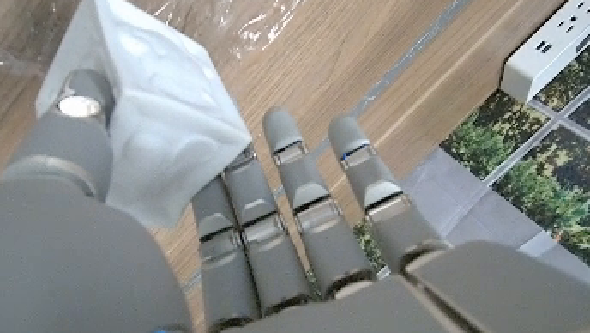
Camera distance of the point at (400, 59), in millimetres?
~425 mm
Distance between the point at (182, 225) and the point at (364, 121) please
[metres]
~0.233 m
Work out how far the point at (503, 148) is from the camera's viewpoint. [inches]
~25.1 in
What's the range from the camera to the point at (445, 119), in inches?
~24.1 in
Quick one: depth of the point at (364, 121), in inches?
~18.1 in
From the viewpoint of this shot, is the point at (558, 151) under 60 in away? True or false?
True
